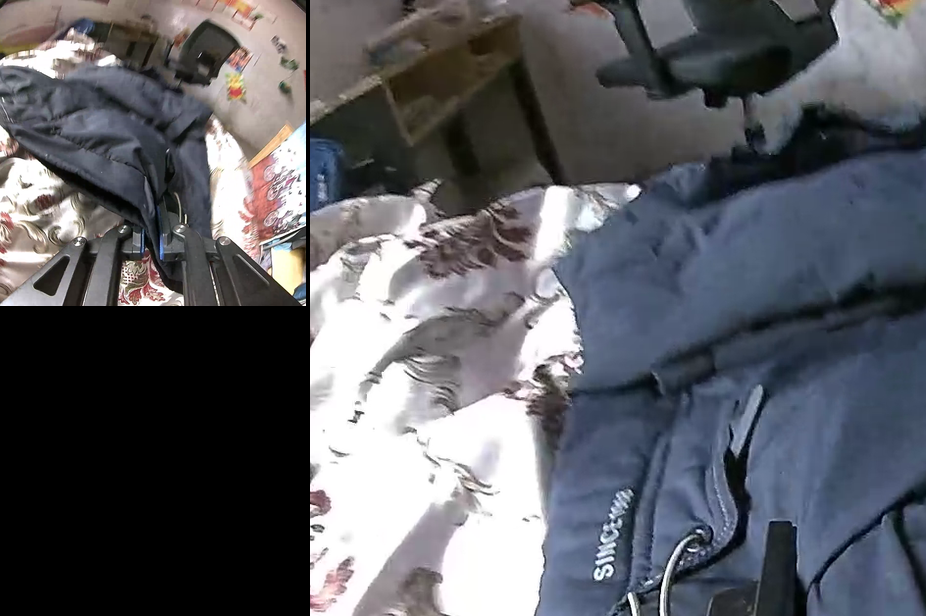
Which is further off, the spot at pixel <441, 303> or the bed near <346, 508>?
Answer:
The spot at pixel <441, 303> is farther.
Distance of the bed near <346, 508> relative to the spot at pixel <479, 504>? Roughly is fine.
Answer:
Around 11 cm, point to point.
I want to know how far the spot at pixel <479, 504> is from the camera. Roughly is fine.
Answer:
The spot at pixel <479, 504> sits about 35 cm away.
